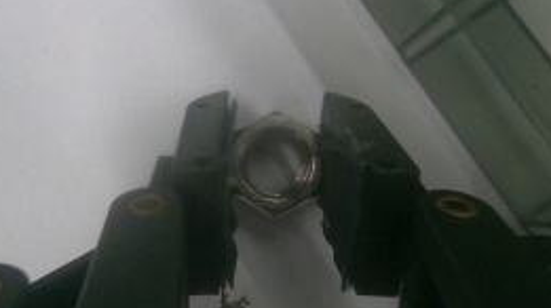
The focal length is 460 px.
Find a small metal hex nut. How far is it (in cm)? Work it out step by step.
Position in the image: (275, 155)
Endpoints: (237, 186), (315, 140)
Size in the image = √((315 - 237)² + (186 - 140)²) = 91 px
Physical size ≈ 1.8 cm
Distance from the camera = focal length × physical size / size in the image = 460 × 1.8 / 91 = 9.1 cm
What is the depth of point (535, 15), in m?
0.117
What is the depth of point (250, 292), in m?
0.105
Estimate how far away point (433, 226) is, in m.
0.066
